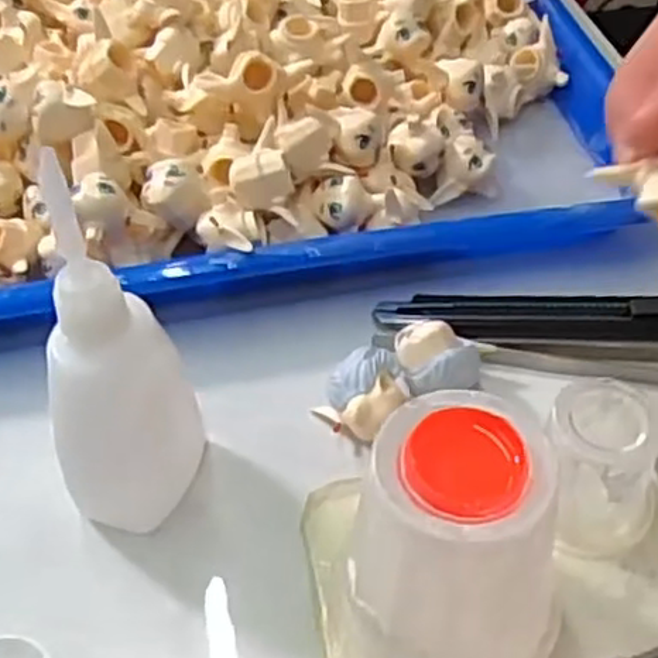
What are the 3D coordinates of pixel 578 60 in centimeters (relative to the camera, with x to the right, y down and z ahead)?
(10.5, -11.2, 38.2)

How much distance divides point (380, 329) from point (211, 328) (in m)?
0.060

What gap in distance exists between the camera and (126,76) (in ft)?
1.056

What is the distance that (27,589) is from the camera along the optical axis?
24.8 centimetres

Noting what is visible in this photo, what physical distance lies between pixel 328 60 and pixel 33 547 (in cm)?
20.6

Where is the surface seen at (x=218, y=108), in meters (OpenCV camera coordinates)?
(-0.039, -0.078, 0.324)

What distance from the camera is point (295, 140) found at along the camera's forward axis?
0.310 metres

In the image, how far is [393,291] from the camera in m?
0.318

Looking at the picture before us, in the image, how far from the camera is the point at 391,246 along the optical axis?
297mm

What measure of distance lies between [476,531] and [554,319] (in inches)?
5.63

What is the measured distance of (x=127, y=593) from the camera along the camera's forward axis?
0.243 m

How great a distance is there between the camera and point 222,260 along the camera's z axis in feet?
0.960

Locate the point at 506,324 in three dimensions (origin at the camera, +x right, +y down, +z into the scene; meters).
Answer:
(0.060, -0.001, 0.303)

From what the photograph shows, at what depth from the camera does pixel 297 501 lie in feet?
0.860

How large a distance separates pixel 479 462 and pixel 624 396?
0.064 m

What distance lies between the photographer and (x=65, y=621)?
239mm
